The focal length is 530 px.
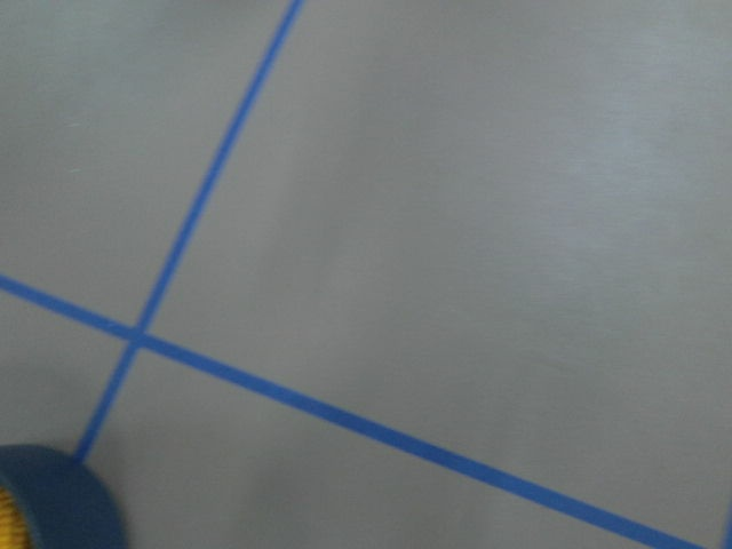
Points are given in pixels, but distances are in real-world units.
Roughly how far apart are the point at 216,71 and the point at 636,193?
32.6 centimetres

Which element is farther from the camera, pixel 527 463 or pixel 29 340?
pixel 29 340

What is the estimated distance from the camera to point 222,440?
1.142 ft

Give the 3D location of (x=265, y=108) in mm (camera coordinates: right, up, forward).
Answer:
(-77, 127, 407)

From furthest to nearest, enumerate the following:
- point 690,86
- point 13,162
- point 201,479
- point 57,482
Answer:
point 13,162 → point 690,86 → point 201,479 → point 57,482

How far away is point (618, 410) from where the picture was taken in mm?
323

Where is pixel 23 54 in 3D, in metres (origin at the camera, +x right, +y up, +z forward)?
(-0.294, 0.187, 0.450)

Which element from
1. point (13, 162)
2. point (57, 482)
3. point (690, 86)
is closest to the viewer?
point (57, 482)

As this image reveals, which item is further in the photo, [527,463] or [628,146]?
[628,146]

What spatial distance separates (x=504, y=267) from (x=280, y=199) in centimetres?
16.6

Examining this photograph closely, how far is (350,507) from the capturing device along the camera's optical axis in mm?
328

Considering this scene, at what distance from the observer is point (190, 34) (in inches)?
17.04

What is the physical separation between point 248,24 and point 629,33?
0.292 meters

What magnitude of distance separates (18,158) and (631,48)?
47.9cm

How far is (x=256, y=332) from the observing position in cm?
36.4

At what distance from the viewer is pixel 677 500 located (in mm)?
307

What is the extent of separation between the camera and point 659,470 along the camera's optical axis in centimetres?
31.2

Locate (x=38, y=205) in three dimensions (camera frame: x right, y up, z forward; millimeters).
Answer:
(-255, 53, 410)

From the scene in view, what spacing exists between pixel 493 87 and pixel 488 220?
103mm

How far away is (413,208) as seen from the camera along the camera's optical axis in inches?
14.64

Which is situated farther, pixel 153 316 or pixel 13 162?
pixel 13 162

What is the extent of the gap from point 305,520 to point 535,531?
13.9cm

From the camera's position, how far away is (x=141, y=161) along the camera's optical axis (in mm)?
408
